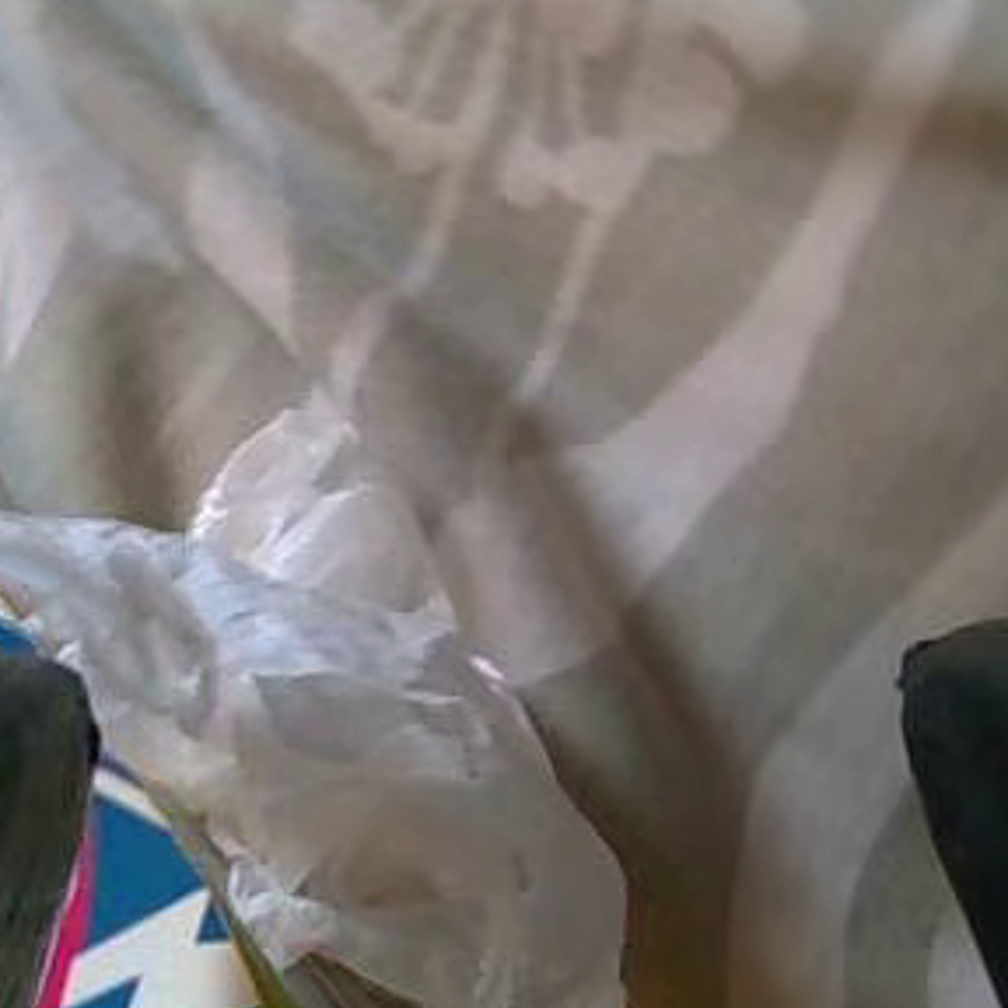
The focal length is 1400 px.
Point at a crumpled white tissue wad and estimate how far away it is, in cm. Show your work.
Position in the image: (337, 736)
Opposite edges: (196, 835), (454, 614)
Apparent size = √((454 − 196)² + (835 − 614)²) = 340 px
Physical size ≈ 3.2 cm
Distance = focal length × physical size ÷ apparent size = 1400 × 3.2 ÷ 340 = 13.2 cm
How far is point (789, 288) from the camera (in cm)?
13.5
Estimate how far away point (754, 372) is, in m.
0.14
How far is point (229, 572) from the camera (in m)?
0.14
